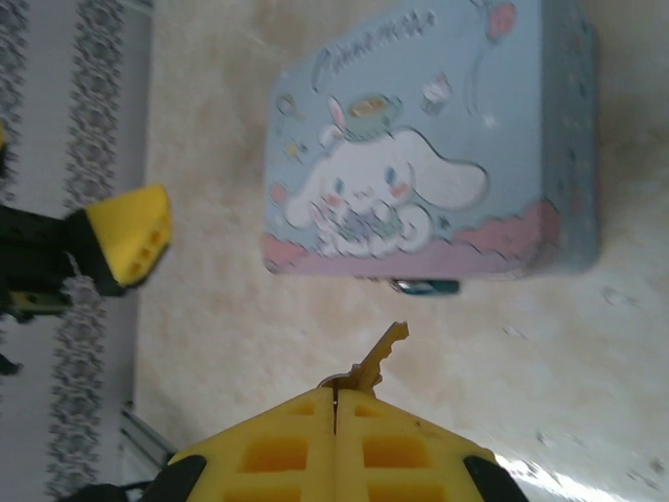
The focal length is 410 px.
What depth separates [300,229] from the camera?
0.238m

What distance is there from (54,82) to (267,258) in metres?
0.628

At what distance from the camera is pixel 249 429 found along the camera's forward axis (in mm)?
73

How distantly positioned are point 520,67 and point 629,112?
78 millimetres

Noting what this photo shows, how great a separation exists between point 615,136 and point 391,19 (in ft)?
0.385

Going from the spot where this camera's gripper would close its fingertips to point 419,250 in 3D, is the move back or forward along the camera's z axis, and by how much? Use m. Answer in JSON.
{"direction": "forward", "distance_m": 0.082}

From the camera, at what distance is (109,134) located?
701 mm

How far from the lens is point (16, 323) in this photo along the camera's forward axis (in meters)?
0.605

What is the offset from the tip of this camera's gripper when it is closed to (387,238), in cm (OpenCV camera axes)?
(2.3, -4.3, 9.5)

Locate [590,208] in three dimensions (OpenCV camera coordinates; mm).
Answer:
(113, -21, 181)

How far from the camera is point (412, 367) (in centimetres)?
26.5

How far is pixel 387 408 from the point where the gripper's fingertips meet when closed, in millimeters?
17

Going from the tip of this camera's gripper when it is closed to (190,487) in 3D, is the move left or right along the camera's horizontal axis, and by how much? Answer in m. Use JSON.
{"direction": "left", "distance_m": 0.021}

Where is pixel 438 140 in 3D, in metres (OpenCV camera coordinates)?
(0.043, -0.048, 0.170)

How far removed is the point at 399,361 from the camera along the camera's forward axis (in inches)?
10.73

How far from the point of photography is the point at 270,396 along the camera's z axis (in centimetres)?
38.0

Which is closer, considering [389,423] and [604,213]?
[389,423]

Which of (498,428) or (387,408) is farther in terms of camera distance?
(498,428)

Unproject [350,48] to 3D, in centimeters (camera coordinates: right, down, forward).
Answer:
(0.8, -10.7, 21.2)

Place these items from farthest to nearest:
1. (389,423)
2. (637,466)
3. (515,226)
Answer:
(637,466), (515,226), (389,423)

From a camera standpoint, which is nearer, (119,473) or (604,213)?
(604,213)

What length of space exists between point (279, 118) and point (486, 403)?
0.208 metres

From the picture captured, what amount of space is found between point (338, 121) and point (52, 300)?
0.645 ft

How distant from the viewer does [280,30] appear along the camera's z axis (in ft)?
1.322

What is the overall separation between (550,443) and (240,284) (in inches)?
12.34

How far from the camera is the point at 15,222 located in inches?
9.28

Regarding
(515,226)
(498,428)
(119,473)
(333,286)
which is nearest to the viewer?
(515,226)
